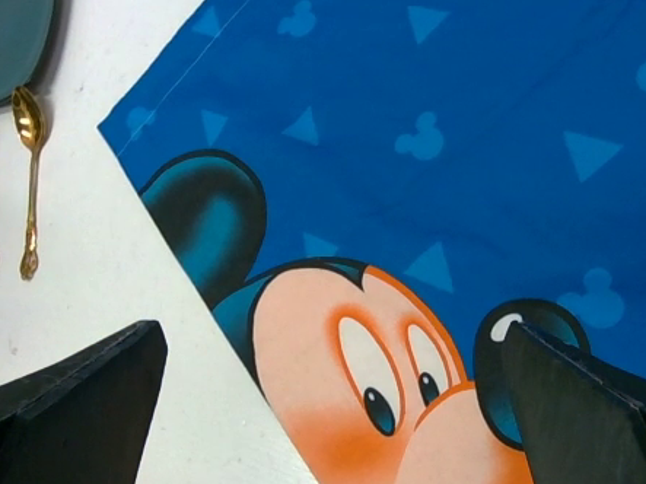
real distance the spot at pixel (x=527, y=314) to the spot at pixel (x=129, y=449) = 276 millimetres.
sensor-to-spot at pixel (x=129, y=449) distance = 124 millimetres.
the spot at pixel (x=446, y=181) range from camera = 385 millimetres.
